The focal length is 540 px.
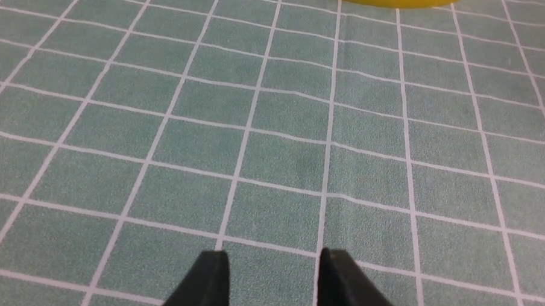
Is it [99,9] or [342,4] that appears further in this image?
[342,4]

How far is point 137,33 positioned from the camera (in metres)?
0.382

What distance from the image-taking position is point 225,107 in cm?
33.9

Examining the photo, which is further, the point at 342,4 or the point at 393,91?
the point at 342,4

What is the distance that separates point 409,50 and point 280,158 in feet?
0.539

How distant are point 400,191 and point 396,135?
1.85 inches

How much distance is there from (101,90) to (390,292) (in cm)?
20.6

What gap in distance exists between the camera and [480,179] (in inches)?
12.93

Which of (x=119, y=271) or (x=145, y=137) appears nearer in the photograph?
(x=119, y=271)

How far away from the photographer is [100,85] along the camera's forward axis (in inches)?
13.26

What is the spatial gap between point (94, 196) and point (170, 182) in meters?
0.039

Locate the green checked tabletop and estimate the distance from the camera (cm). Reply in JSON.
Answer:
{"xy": [118, 104], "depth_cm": 32.7}

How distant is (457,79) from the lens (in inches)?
15.74

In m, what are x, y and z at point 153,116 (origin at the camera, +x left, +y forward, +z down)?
(0.071, 0.324, -0.022)

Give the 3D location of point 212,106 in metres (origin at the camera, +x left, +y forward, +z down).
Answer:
(0.037, 0.338, -0.029)

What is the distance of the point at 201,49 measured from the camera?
1.243 feet

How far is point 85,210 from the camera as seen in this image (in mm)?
269

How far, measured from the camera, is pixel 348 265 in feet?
0.343
